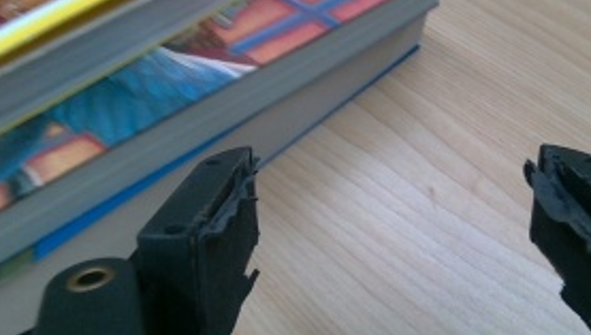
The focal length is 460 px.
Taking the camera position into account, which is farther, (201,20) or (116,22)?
(201,20)

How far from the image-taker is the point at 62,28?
13.1 cm

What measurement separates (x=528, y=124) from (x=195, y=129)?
144mm

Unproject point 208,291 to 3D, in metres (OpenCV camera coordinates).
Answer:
(-0.013, 0.019, 0.074)

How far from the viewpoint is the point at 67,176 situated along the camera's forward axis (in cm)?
12.8

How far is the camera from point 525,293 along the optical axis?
0.16m

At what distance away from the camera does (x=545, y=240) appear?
3.38 inches

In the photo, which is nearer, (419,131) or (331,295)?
(331,295)

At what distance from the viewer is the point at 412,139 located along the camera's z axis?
194 mm

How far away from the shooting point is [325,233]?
17.3 cm

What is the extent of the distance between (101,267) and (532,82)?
0.676 ft

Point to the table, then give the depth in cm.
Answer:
[502,48], 22.3 cm

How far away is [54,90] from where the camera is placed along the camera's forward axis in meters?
0.14

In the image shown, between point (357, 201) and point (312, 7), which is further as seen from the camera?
point (357, 201)

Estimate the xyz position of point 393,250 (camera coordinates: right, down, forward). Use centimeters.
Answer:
(3.6, 3.0, 16.8)

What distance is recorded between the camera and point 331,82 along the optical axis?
0.18 meters

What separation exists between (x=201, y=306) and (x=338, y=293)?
3.78 inches

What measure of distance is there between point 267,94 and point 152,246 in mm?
93
